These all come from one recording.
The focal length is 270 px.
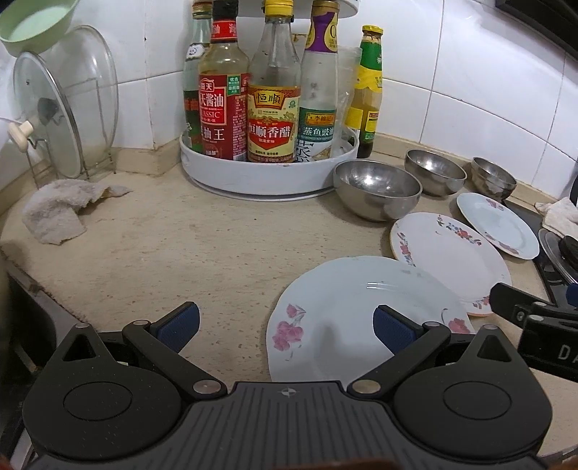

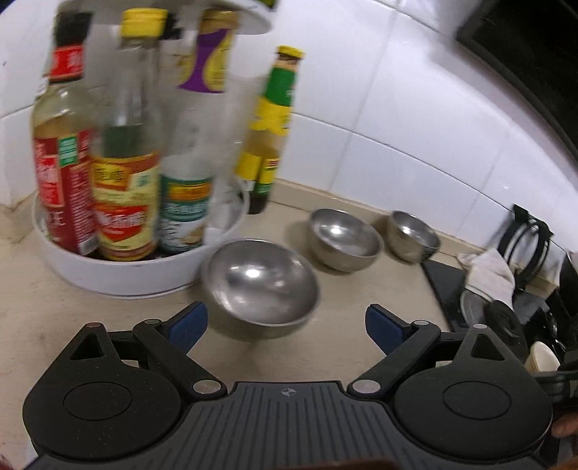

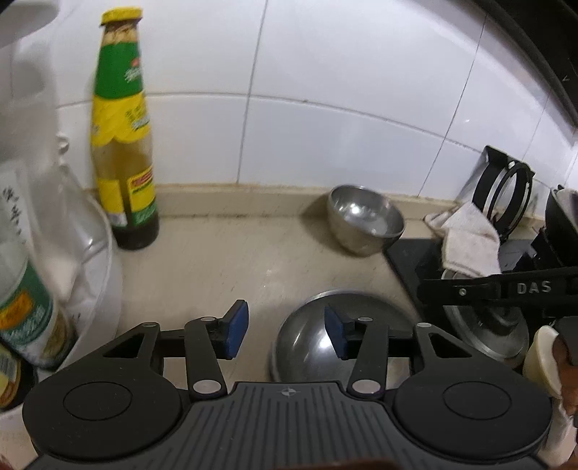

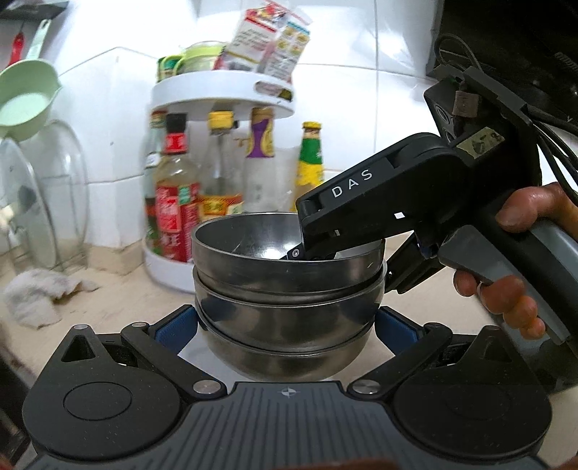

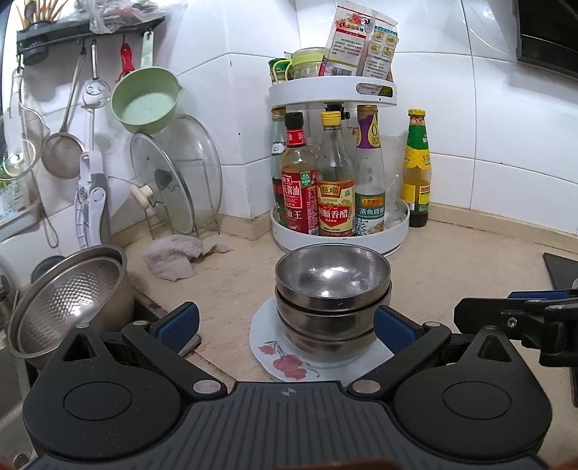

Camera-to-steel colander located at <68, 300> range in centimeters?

36.5

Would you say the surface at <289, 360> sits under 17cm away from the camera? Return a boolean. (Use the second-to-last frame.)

true

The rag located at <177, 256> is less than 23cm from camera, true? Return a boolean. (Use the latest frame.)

false

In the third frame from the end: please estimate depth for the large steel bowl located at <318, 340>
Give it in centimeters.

24.1

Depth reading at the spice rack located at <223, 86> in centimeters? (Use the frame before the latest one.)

29.4

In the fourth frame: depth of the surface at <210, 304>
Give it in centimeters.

12.0

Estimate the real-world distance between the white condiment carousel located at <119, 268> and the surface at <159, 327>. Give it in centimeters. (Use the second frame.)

14.3

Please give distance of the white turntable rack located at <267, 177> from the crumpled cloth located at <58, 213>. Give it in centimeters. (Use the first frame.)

29.7

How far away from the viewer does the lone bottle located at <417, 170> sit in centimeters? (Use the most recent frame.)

51.2

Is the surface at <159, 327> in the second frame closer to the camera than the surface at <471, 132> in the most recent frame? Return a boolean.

true

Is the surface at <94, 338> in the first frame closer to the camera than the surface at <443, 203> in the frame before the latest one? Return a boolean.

true

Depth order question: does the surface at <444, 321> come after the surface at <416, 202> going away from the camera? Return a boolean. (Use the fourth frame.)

true

